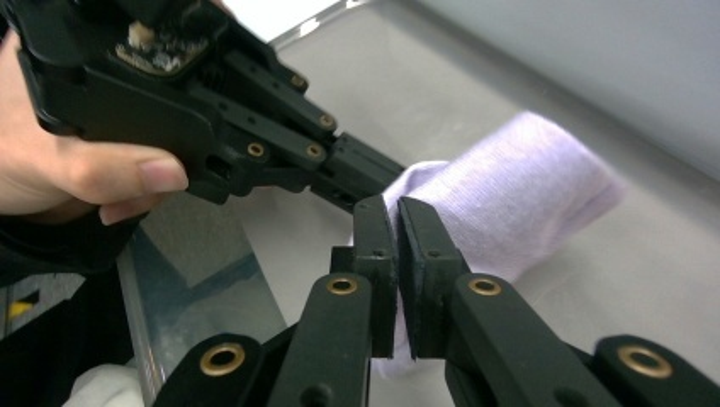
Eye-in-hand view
Q: What is the distance between the camera and point (x=398, y=100), in cm? Roughly is fine. Reply in plain English.
A: From the lens, point (x=398, y=100) is about 21cm away.
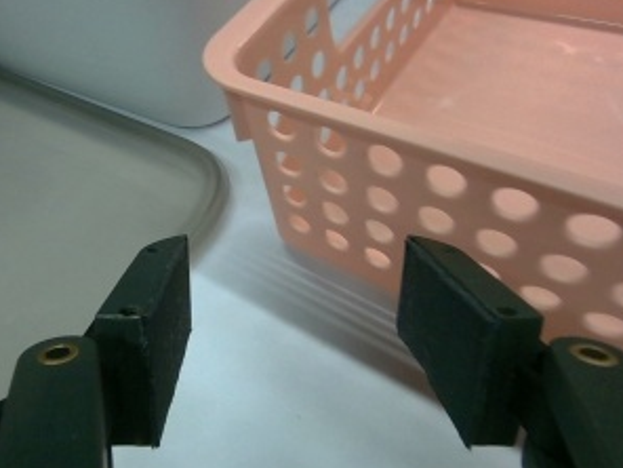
Q: What is the distance between the camera and point (x=302, y=123), in cm? Roughly is fine. Reply in plain English.
A: From the lens, point (x=302, y=123) is about 12cm away.
